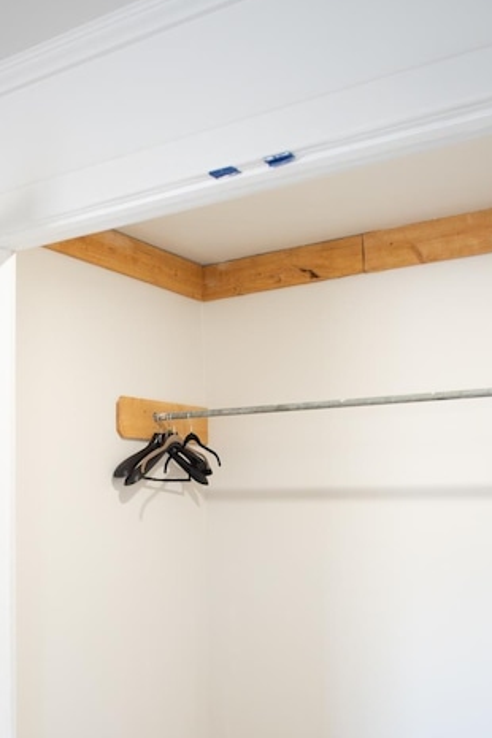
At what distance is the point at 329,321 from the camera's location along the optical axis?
3617 mm

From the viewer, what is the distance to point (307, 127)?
5.90 ft

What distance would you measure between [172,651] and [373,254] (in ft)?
5.73

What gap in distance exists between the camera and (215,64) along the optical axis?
6.32 feet

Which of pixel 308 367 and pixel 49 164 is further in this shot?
pixel 308 367

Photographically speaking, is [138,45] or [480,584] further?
[480,584]

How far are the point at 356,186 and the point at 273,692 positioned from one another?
198 cm

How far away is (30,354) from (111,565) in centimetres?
86

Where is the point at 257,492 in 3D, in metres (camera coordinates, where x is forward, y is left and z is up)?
(3.70, -0.05, -0.52)

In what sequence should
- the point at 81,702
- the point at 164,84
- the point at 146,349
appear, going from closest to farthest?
the point at 164,84 < the point at 81,702 < the point at 146,349

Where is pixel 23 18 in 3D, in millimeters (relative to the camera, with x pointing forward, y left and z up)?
(2016, 491, 758)

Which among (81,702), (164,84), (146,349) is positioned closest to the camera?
(164,84)

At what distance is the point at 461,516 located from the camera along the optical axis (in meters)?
3.26

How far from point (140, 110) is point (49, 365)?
4.15 ft

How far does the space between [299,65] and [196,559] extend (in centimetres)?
238

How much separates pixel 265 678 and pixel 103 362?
1.46 metres

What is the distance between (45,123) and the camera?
7.10 feet

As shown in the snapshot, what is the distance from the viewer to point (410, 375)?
3.42 meters

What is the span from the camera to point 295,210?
3240 millimetres

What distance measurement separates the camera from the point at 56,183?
212 cm

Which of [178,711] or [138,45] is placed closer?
[138,45]

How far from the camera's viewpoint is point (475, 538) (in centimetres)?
323

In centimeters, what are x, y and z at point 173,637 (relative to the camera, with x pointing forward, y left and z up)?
(353, 29, -110)
